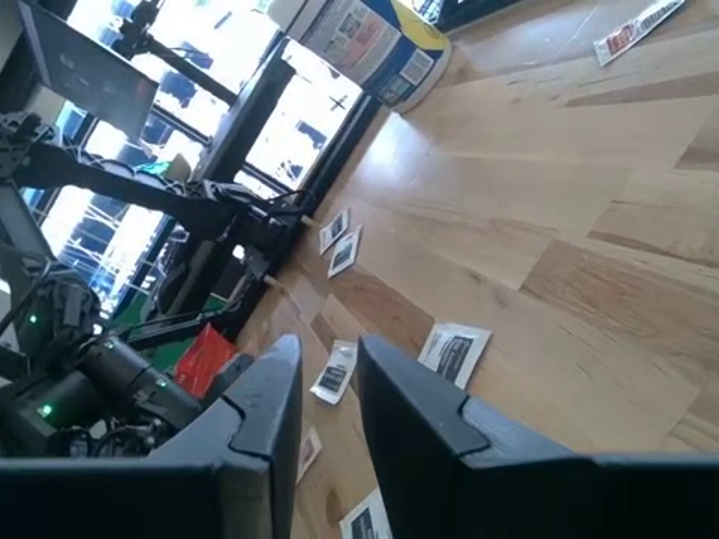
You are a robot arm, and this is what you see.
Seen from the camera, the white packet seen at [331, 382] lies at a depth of 43.3 centimeters.
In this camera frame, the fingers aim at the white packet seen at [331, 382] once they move down.
